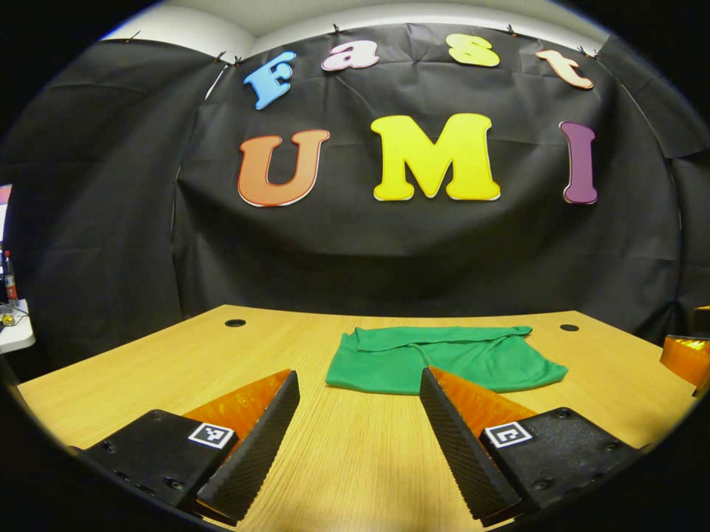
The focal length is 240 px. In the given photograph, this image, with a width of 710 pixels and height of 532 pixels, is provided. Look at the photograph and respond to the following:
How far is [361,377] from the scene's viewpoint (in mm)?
280

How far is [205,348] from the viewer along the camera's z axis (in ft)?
1.104

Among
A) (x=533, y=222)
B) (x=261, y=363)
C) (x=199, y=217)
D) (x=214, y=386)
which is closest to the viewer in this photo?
(x=214, y=386)

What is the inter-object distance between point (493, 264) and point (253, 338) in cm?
58.5

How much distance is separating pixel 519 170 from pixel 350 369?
67.8 cm

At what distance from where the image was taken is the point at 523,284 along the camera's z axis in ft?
1.706

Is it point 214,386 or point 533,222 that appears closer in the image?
point 214,386

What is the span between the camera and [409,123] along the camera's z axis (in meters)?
0.540

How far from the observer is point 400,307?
1.881ft

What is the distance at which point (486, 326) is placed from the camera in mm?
454

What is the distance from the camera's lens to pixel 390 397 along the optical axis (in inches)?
9.70

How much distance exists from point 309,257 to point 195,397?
452 millimetres

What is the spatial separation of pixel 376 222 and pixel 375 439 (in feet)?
1.629

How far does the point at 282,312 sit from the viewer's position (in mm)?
574

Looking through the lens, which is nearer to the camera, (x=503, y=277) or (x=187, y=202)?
(x=503, y=277)

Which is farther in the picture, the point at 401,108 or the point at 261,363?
the point at 401,108

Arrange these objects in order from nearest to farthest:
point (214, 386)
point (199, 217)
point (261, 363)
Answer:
1. point (214, 386)
2. point (261, 363)
3. point (199, 217)

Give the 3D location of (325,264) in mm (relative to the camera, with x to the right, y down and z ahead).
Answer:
(-73, -3, 591)

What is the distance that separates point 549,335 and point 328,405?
44.3cm

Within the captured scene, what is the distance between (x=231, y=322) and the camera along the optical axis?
47.9cm

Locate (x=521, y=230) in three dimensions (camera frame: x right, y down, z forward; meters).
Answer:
(0.438, -0.109, 0.510)

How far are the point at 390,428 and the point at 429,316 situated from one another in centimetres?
40.8

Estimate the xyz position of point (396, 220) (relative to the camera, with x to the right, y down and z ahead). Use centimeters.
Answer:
(10.0, -12.4, 55.2)
